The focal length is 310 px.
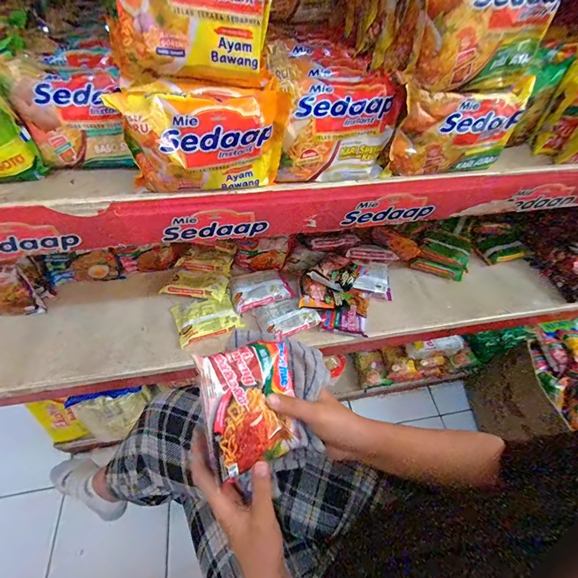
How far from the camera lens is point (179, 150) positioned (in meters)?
0.285

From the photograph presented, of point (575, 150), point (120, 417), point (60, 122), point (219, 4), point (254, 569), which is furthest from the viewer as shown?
point (120, 417)

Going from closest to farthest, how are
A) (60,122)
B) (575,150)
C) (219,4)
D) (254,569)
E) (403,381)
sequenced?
(219,4) → (254,569) → (60,122) → (575,150) → (403,381)

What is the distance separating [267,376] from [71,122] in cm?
33.0

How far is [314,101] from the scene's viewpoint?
12.28 inches

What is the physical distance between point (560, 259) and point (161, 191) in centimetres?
95.2

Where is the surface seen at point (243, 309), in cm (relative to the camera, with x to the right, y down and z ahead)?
(-10.2, 4.6, 70.5)

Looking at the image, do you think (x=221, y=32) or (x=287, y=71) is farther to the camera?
(x=287, y=71)

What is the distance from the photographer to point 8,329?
63.9 cm

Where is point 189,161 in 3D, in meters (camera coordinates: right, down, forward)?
(-0.093, -0.119, 0.292)

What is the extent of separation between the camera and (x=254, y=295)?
71.3 cm

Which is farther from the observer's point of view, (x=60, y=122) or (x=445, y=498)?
(x=445, y=498)

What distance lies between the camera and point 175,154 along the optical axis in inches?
11.24

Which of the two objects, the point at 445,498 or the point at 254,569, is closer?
the point at 254,569

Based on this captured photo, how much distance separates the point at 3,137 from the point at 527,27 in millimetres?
510

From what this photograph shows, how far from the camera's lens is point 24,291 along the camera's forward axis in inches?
25.65

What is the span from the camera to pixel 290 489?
1.314 feet

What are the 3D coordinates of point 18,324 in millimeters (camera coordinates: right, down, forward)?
(-558, 74, 645)

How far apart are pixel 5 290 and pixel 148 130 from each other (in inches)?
23.41

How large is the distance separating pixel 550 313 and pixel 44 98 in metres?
1.055

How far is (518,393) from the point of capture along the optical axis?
88.0cm

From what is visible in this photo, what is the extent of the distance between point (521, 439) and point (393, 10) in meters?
1.014

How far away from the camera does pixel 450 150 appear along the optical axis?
344mm
